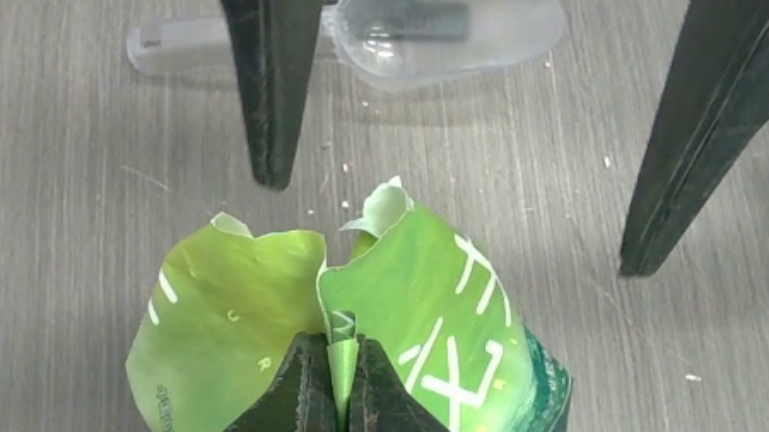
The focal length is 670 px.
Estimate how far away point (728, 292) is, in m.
0.375
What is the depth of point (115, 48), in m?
0.374
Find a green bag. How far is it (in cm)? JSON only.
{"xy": [417, 289], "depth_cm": 16.2}
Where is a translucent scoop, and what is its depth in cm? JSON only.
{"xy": [417, 29], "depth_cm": 39.0}
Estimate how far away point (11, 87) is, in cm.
36.2
